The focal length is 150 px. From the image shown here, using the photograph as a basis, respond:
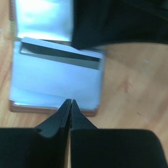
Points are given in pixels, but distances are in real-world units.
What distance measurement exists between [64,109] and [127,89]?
10.4 centimetres

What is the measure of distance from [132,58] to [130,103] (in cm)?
5.9

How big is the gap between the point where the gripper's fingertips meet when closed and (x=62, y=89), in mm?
28

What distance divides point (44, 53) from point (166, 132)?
0.196m

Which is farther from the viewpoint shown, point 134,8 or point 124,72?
point 124,72

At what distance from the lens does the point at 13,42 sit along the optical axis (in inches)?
6.30

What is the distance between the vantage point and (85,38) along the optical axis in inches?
5.45

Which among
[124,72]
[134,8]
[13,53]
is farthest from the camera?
[124,72]

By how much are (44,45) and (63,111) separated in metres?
0.082

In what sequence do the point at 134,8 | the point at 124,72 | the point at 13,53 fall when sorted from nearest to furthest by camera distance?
the point at 134,8, the point at 13,53, the point at 124,72

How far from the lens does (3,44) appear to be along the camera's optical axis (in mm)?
159

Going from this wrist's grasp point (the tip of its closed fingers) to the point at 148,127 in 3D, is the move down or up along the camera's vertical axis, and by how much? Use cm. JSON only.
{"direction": "down", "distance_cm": 4.1}

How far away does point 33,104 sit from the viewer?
180 millimetres

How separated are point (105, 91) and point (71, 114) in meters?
0.095

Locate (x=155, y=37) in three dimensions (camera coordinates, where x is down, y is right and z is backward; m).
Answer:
(-0.031, 0.048, -0.101)

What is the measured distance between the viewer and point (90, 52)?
166mm

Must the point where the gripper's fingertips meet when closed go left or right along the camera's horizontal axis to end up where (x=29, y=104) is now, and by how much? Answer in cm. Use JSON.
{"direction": "left", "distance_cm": 5.2}

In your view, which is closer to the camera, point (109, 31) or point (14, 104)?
point (109, 31)

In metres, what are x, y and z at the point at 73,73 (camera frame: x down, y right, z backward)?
(-0.012, -0.012, -0.168)

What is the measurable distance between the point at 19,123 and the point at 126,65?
153mm

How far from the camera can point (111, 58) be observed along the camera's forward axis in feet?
0.582

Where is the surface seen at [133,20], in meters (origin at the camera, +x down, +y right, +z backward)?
(-0.043, 0.033, -0.102)

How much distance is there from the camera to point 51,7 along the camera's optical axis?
149 millimetres

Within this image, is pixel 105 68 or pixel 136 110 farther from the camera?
pixel 136 110

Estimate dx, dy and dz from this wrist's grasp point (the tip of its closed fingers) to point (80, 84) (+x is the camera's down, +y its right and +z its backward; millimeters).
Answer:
(-18, 9, -23)

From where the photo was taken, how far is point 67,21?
0.152 m

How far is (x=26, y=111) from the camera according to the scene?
0.606 feet
